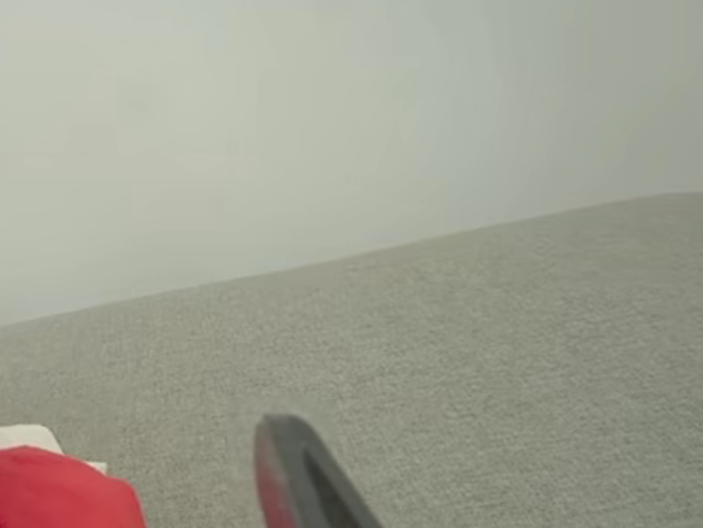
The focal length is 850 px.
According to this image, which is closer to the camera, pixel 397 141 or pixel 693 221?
pixel 693 221

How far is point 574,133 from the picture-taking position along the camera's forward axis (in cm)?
64.8

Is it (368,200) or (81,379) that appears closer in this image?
(81,379)

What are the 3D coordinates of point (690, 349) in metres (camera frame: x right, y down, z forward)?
(0.119, 0.033, 0.341)

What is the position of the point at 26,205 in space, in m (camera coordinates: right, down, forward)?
(-0.224, -0.046, 0.572)

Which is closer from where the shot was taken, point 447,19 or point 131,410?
point 131,410

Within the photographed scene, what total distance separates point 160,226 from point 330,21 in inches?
6.70

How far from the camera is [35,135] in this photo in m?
0.561

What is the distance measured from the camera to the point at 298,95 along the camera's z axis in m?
0.596

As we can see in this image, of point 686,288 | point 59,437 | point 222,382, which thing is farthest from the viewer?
point 686,288

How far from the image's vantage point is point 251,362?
1.164ft

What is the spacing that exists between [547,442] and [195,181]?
14.57 inches

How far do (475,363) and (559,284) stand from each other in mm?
86

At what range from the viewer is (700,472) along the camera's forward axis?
0.897 ft

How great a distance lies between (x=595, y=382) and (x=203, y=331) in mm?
165

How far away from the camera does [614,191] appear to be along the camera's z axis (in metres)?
0.669

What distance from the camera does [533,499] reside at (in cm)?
26.4

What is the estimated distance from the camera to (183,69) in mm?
572

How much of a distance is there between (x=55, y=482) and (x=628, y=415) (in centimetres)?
19.3

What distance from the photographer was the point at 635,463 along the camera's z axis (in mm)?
278

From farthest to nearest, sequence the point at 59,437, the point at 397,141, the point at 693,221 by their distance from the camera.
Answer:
the point at 397,141, the point at 693,221, the point at 59,437

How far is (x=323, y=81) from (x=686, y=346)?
0.326m

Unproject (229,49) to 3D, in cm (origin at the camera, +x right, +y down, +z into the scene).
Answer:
(-8.1, -13.9, 57.6)
